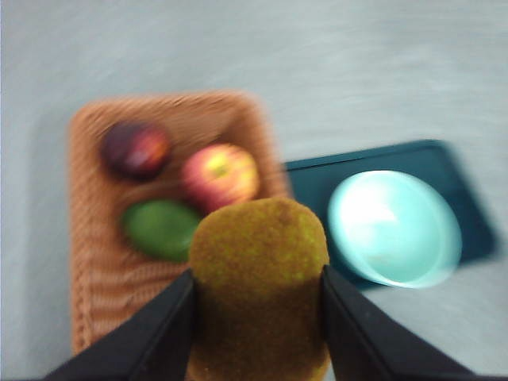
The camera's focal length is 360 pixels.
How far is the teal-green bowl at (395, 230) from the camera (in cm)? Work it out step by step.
Actual size ~ 16.1 cm
Edge pixels: (329, 229), (459, 229)
Apparent size = 459 - 329 = 130 px
Depth = focal length * actual size / apparent size = 360 * 16.1 / 130 = 44.6 cm
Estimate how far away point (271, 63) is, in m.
0.511
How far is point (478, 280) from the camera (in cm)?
41.3
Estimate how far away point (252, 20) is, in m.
0.543
